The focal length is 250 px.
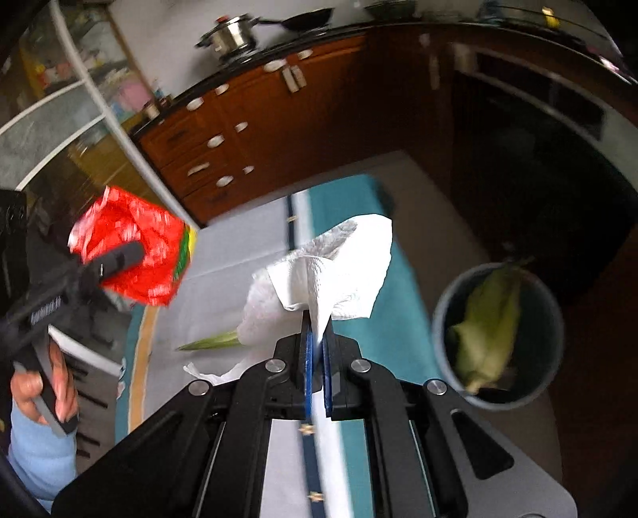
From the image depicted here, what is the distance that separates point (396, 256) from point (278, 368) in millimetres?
295

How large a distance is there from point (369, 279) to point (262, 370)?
0.246 feet

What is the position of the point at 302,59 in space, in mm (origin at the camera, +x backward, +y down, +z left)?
(-799, -842, 57)

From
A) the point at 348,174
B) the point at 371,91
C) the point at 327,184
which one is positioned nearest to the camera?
the point at 327,184

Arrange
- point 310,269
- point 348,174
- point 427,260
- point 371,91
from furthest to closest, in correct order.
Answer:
point 348,174 > point 371,91 > point 427,260 > point 310,269

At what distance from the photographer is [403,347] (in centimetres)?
25.9

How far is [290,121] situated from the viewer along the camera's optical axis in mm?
1027

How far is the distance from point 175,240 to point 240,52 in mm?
1294

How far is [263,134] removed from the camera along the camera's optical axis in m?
1.058

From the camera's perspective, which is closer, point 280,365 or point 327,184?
point 280,365

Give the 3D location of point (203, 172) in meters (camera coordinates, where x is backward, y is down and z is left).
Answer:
(-1.141, -0.440, 0.590)

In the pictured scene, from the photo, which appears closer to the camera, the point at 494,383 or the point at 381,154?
the point at 494,383

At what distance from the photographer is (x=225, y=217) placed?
138.4cm

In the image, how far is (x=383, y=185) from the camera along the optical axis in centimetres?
110.2

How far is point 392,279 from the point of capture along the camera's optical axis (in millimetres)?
319

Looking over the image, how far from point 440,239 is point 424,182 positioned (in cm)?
33.8

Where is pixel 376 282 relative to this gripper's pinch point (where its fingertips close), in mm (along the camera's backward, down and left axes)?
(-1, -22, -32)

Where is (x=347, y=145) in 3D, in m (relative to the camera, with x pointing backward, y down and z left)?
(-1.163, -0.570, -0.161)

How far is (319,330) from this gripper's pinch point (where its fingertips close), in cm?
2.8

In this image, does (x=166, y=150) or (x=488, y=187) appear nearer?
(x=488, y=187)

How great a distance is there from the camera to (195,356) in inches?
13.43

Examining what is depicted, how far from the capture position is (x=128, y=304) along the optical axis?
91.0cm

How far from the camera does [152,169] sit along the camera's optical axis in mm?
1044

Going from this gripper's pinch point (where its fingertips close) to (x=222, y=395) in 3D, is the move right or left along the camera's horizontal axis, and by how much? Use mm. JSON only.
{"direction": "left", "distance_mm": 32}

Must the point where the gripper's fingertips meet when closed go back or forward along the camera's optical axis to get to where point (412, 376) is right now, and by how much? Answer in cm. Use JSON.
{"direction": "forward", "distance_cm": 10.6}

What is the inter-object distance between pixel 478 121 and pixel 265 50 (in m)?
1.070

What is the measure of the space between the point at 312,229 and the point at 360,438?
334mm
